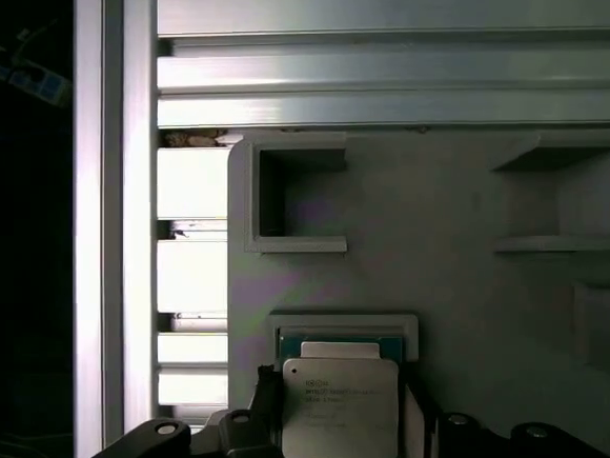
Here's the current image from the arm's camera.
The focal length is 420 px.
* **distance from the cpu at x=340, y=405 to the grey fixture at x=464, y=311 (mm):** 63
* **camera range to the cpu at x=340, y=405 (mm):** 149
* **point x=104, y=411 z distance from camera (mm):** 178
* **the grey fixture at x=464, y=311 distance from lens (mm):** 166
